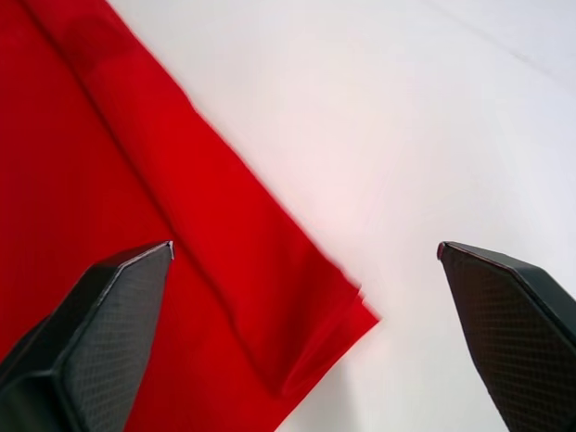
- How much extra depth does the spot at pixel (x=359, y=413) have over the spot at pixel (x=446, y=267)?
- 30 millimetres
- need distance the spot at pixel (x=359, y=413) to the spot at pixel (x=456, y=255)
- 73 millimetres
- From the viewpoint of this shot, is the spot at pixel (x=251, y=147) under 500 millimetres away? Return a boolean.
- true
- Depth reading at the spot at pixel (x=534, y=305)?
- 64 millimetres
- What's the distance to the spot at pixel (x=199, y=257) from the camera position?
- 155 millimetres
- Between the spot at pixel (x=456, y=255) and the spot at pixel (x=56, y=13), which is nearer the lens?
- the spot at pixel (x=456, y=255)
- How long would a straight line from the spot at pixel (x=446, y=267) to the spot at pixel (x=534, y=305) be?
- 36 millimetres
